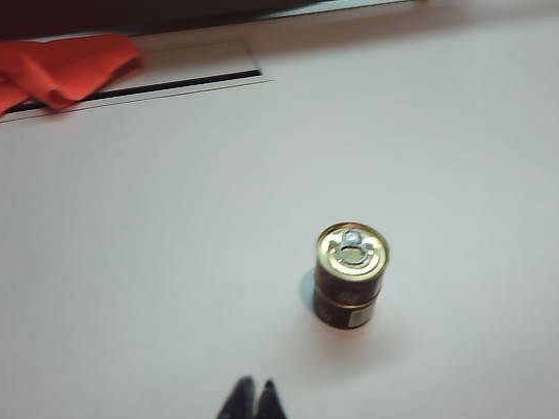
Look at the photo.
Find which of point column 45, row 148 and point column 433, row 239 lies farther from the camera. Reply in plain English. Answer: Point column 45, row 148 sits farther back.
